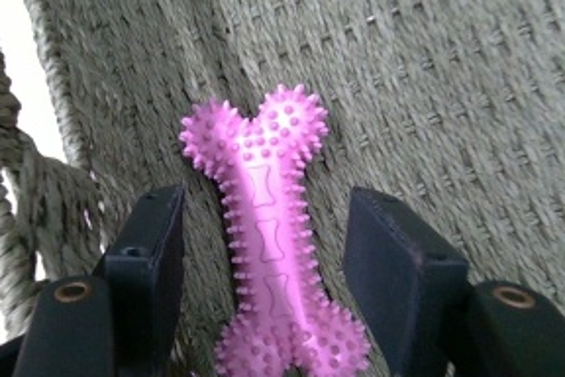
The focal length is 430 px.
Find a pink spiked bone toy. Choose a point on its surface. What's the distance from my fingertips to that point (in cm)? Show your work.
Where the fingertips would meet: at (256, 211), depth ≈ 11.2 cm
Pink spiked bone toy: at (291, 328), depth ≈ 15.8 cm
Ahead = object depth − fingertip depth = 15.8 − 11.2 = 4.6 cm
Right of the fingertips ≈ 1.7 cm
Down from the fingertips ≈ 4.6 cm
Distance = √(ahead² + right² + down²) = √(4.6² + 1.7² + 4.6²) = 6.7 cm
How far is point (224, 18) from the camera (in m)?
0.196
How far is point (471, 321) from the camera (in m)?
0.065
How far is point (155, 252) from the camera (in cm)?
7.4
